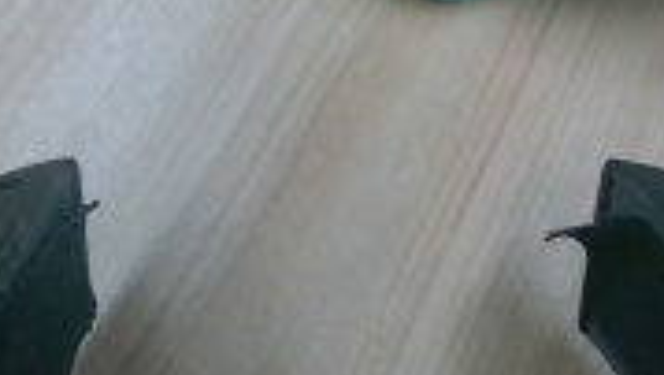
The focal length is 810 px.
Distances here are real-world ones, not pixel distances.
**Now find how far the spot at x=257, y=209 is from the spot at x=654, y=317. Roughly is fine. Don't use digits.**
fifty-five millimetres

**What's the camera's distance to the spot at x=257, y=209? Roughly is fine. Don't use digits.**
one hundred fifteen millimetres

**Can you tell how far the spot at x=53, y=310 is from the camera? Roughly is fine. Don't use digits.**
eighty-two millimetres

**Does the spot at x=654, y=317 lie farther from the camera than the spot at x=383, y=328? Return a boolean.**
false

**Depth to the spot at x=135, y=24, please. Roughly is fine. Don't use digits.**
one hundred twenty-seven millimetres

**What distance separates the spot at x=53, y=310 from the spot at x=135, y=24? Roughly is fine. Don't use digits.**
fifty-nine millimetres

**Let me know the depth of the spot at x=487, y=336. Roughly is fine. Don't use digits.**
one hundred ten millimetres

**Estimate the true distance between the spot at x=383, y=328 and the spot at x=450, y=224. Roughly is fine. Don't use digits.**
eighteen millimetres

